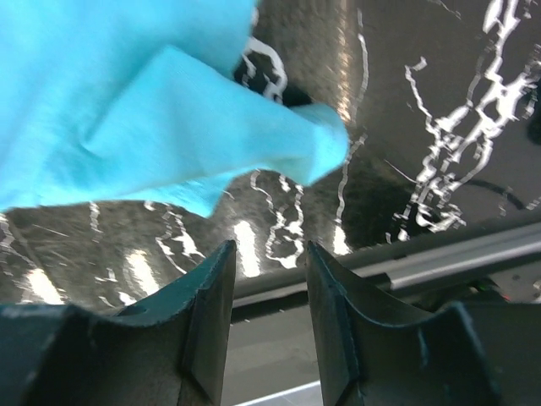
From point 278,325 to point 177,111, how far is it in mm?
190

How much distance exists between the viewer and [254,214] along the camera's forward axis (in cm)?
19.3

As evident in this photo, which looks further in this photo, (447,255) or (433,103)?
(447,255)

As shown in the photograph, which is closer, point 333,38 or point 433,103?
point 333,38

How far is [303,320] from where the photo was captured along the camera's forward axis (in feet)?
0.860

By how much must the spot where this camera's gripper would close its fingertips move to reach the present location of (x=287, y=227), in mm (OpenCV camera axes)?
(10, -7, 56)

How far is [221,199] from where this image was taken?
18.2cm

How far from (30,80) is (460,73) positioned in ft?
0.654

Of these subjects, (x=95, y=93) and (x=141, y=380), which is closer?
(x=141, y=380)

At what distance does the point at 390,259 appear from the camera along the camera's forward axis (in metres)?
0.275

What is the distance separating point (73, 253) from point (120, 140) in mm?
86

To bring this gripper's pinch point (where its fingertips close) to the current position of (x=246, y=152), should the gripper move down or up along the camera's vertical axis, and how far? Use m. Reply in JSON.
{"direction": "up", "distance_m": 0.041}

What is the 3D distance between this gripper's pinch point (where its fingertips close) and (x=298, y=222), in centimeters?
6.0

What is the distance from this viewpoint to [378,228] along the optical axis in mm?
226

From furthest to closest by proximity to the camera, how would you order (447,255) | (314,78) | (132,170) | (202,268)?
(447,255)
(314,78)
(132,170)
(202,268)

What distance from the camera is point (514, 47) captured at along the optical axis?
0.172 meters

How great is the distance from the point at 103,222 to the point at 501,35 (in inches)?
8.91

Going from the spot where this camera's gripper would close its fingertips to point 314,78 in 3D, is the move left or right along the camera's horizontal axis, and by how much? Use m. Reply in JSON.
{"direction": "right", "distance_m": 0.021}

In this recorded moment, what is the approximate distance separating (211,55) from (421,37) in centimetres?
10.3

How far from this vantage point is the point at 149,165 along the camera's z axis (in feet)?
0.436

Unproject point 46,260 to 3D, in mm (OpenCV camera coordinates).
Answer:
(-123, 29, 177)

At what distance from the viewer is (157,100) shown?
122 mm

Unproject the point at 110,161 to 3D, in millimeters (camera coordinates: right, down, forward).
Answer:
(-67, -19, 134)

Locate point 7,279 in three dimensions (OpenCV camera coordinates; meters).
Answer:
(-0.145, 0.040, 0.178)

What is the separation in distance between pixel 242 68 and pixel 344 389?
129 mm

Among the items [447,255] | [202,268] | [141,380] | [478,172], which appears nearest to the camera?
[141,380]

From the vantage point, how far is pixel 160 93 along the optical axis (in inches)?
4.76
